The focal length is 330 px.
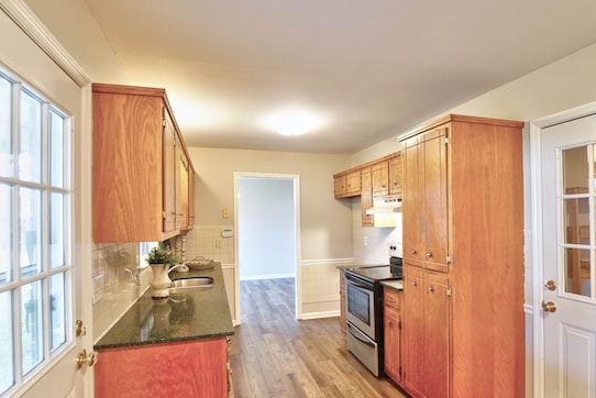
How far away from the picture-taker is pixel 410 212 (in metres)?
2.54

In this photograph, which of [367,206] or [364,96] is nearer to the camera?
[364,96]

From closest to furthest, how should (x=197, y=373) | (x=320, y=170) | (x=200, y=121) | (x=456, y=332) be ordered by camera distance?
1. (x=197, y=373)
2. (x=456, y=332)
3. (x=200, y=121)
4. (x=320, y=170)

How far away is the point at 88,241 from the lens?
155 centimetres

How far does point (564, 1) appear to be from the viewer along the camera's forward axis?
1.48 meters

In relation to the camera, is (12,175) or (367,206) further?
(367,206)

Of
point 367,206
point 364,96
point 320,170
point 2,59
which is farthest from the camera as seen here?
point 320,170

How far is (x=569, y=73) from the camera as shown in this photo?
6.43ft

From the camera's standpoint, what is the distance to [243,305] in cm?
573

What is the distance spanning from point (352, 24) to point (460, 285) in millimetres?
1720

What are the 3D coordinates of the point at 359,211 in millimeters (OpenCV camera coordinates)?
(956, 201, 4981)

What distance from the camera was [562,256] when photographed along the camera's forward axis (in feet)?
6.60

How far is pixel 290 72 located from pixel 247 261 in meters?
6.35

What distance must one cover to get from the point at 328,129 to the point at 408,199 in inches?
57.3

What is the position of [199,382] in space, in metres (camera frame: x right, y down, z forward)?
(-0.51, 0.97, 1.71)

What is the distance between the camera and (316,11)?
160 cm

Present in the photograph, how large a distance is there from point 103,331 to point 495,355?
243cm

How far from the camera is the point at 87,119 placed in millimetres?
1585

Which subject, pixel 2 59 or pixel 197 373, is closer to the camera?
pixel 2 59

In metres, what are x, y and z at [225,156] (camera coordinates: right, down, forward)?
(-1.01, -0.60, 4.75)

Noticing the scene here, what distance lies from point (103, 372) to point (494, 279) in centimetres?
238

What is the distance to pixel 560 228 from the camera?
6.63 feet

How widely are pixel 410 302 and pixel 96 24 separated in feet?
8.76
